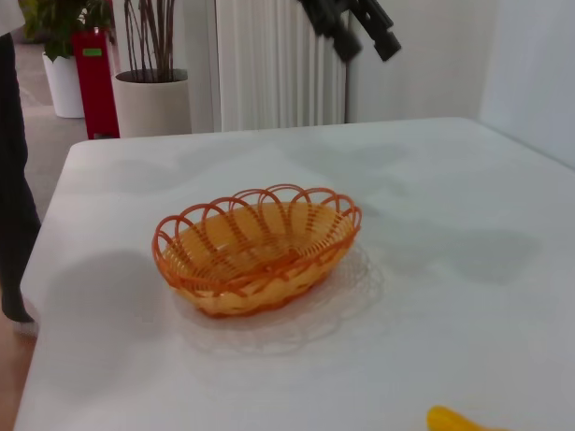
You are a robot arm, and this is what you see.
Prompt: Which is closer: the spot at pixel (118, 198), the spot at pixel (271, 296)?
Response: spot at pixel (271, 296)

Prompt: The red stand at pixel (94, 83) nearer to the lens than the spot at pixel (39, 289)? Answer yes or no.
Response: no

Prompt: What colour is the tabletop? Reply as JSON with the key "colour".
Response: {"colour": "white"}

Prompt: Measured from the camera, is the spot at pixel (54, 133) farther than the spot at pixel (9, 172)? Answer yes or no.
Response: yes

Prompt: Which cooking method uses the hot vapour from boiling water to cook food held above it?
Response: Steaming

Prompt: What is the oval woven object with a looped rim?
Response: A basket

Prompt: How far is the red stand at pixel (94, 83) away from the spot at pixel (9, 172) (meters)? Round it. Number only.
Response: 1.84

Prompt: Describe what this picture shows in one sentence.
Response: An oval woven basket sits on a shiny white table, with part of a yellow object at the bottom edge and potted plants in the background.

